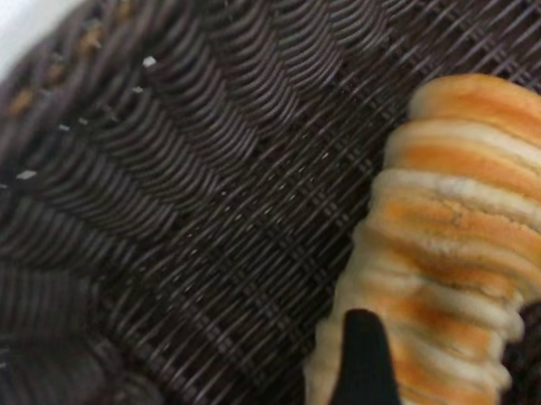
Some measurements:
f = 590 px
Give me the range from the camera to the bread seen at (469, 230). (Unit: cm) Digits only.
17.9
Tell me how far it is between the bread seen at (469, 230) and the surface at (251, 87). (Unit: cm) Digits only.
9.6
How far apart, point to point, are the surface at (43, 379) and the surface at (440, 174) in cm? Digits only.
16.5
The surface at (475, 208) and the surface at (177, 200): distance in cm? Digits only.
11.3
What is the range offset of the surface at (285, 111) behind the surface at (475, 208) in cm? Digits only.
6.8
